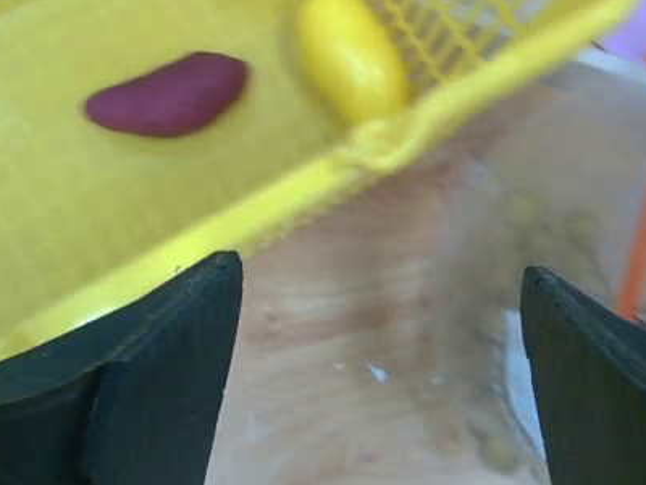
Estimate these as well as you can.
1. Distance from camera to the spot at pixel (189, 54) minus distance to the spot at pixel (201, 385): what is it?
Approximately 32.2 centimetres.
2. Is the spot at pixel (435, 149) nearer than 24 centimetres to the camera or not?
No.
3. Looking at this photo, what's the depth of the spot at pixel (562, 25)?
Approximately 24.7 centimetres.
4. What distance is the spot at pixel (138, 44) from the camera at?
Approximately 48.4 centimetres.
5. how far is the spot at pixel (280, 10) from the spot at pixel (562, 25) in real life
Approximately 29.7 centimetres.
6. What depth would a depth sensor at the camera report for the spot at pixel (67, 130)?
Approximately 47.1 centimetres.
